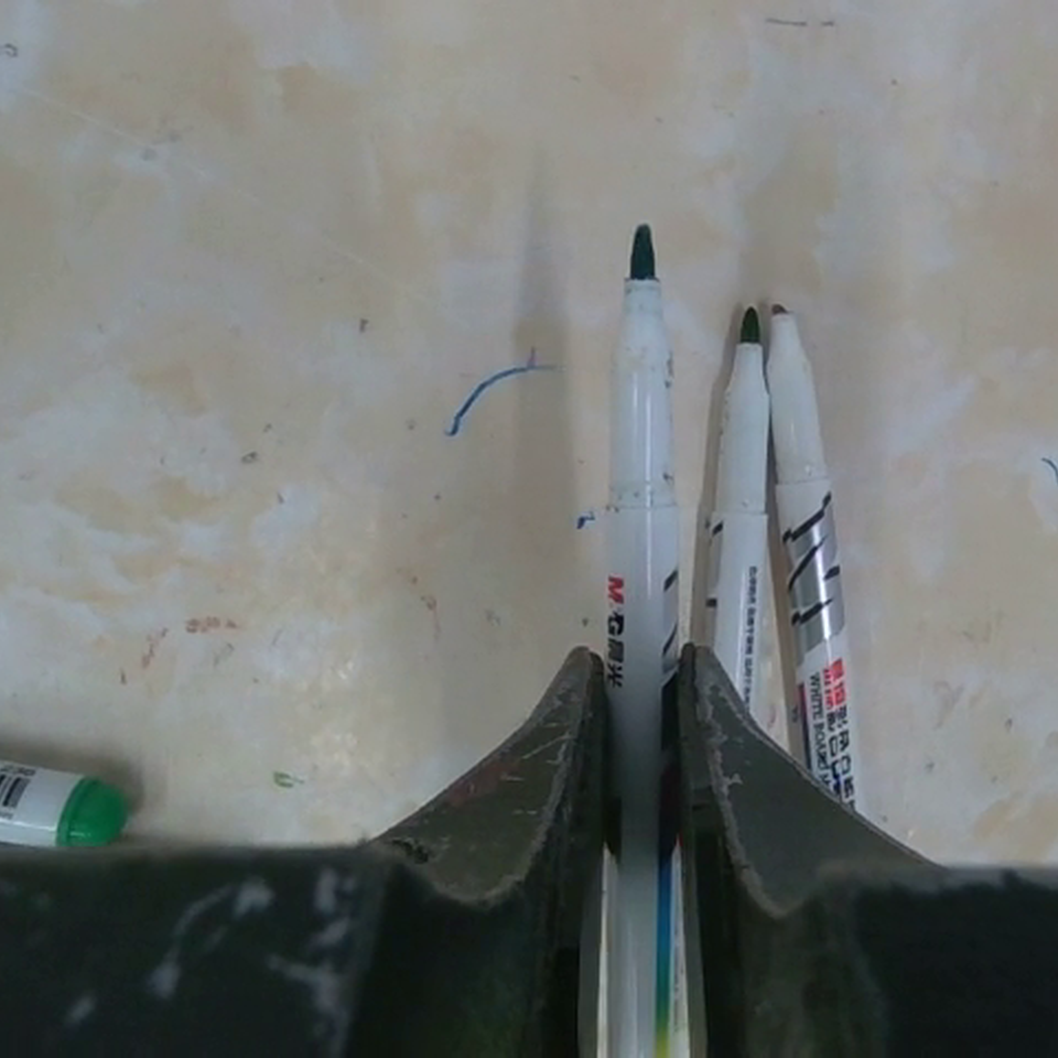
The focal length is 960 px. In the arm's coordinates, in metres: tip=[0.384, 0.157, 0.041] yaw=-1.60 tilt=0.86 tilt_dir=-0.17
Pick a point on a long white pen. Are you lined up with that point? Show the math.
Long white pen: at (807, 519)
Where the gripper would land, going straight down: (650, 666)
Error right in the image: about 0.029 m
Error up in the image: about 0.024 m
Image right, in the arm's axes = (cos(yaw), sin(yaw)) = (cos(-1.60), sin(-1.60)) = (-0.029, -1.000)
Image up, in the arm's axes = (-sin(yaw), cos(yaw)) = (1.000, -0.029)
Move = error right * image right + error up * image up = 0.029 * (-0.029, -1.000) + 0.024 * (1.000, -0.029) = (0.023, -0.030) m
Goal = tip + move = (0.384, 0.157) + (0.023, -0.030) = (0.407, 0.127) m
Distance to move = sqrt(0.023^2 + (-0.030)^2) = 0.038 m
Lined up (within 0.02 m)? 0.038 >= 0.02, so no
